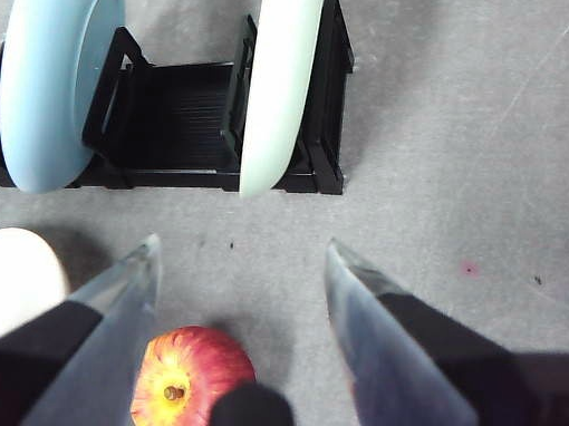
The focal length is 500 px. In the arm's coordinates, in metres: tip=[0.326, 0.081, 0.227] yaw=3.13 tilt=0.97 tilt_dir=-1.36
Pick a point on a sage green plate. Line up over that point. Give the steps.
Sage green plate: at (283, 37)
Spot straight below the gripper: (348, 383)
Error right in the picture ≈ 0.007 m (measured parallel to the ground, though from here the point appears left of the landing spot)
Error up in the picture ≈ 0.118 m
Picture right, in the arm's axes = (cos(yaw), sin(yaw)) = (cos(3.13), sin(3.13)) = (-1.000, 0.012)
Picture up, in the arm's axes = (-sin(yaw), cos(yaw)) = (-0.012, -1.000)
Move = error right · picture right + error up · picture up = 0.007 · (-1.000, 0.012) + 0.118 · (-0.012, -1.000) = (-0.008, -0.118) m
Goal = tip + move = (0.326, 0.081) + (-0.008, -0.118) = (0.318, -0.037) m
Distance to move = √((-0.008)² + (-0.118)²) = 0.118 m
Lined up before the move (within 0.02 m)? 0.118 ≥ 0.02, so no
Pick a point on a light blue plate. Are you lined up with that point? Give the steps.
Light blue plate: at (61, 58)
Spot straight below the gripper: (348, 383)
Error right in the picture ≈ -0.134 m
Error up in the picture ≈ 0.160 m
Picture right, in the arm's axes = (cos(yaw), sin(yaw)) = (cos(3.13), sin(3.13)) = (-1.000, 0.012)
Picture up, in the arm's axes = (-sin(yaw), cos(yaw)) = (-0.012, -1.000)
Move = error right · picture right + error up · picture up = -0.134 · (-1.000, 0.012) + 0.160 · (-0.012, -1.000) = (0.132, -0.162) m
Goal = tip + move = (0.326, 0.081) + (0.132, -0.162) = (0.458, -0.081) m
Distance to move = √(0.132² + (-0.162)²) = 0.209 m
Lined up (within 0.02 m)? 0.209 ≥ 0.02, so no
